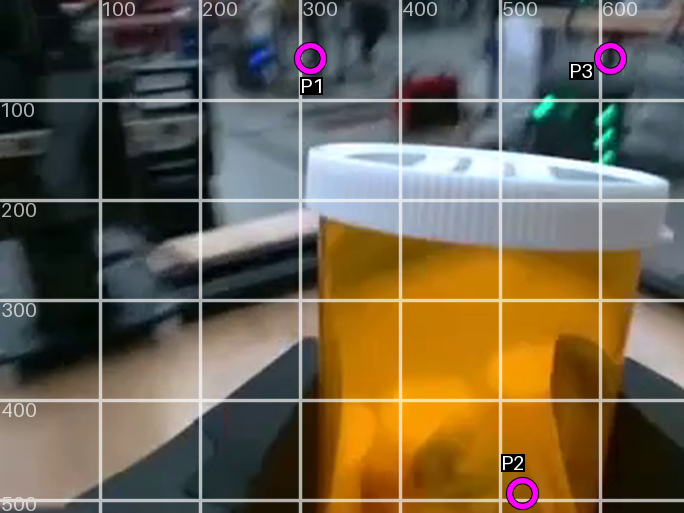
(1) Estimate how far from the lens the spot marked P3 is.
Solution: 11.4 feet, roughly.
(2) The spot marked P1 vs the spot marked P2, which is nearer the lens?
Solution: I'd say the spot marked P2.
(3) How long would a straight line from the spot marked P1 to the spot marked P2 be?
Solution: 17.1 feet or so.
